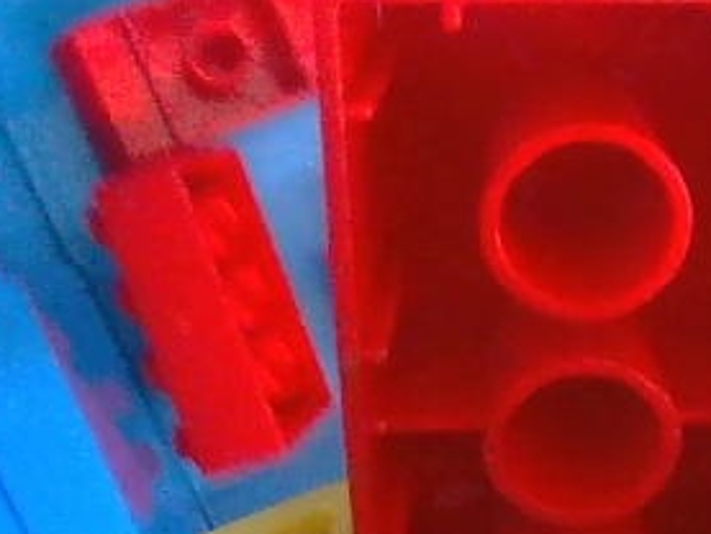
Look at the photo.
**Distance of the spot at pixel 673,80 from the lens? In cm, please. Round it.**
about 7 centimetres

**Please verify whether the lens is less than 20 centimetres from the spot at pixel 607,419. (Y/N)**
Y

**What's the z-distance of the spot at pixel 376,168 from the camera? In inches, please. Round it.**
about 3 inches

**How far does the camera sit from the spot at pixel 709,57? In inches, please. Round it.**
about 3 inches

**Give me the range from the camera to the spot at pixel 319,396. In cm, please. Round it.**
about 23 centimetres

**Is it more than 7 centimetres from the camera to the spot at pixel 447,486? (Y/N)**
Y

